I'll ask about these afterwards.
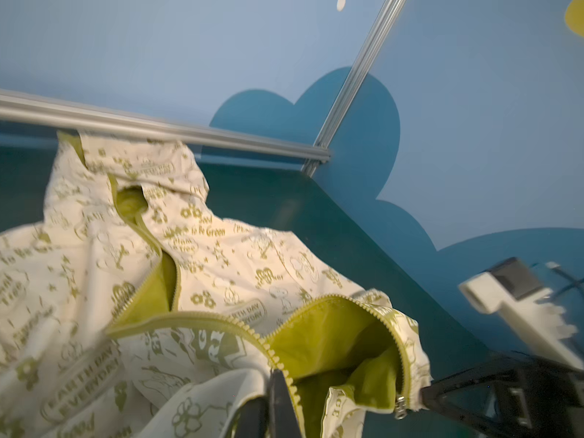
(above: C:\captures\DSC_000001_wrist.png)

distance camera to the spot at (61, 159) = 336 millimeters
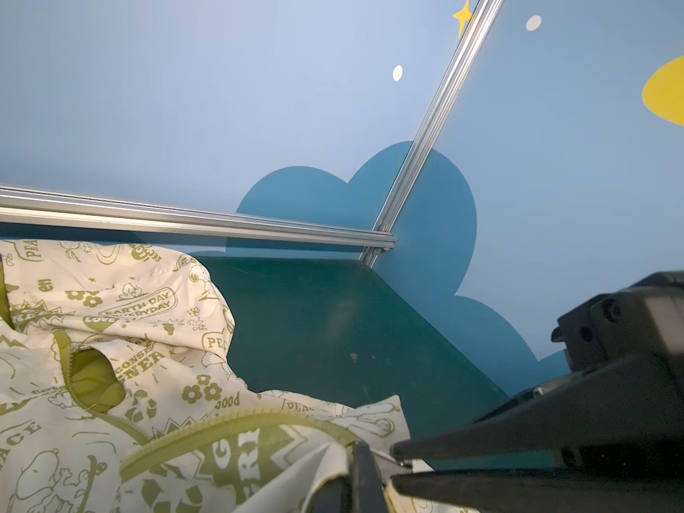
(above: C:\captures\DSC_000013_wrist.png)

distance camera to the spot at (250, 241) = 600 millimeters
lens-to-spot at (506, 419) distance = 84 millimeters
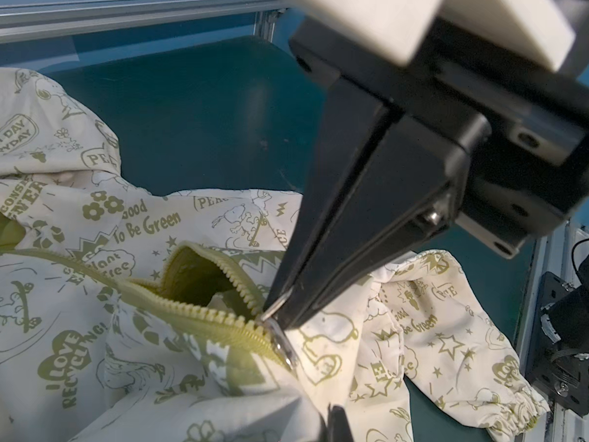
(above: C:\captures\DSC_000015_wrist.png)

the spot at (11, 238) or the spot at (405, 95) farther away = the spot at (11, 238)
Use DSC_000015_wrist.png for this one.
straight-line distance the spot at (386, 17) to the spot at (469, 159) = 51 millimeters
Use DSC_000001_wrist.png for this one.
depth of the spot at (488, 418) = 223 millimeters
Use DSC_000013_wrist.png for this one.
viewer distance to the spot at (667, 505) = 64 millimeters
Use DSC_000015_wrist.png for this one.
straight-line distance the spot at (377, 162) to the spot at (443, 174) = 18 millimeters
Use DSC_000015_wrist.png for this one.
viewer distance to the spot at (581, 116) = 75 millimeters
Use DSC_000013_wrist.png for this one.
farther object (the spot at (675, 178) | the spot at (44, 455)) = the spot at (675, 178)
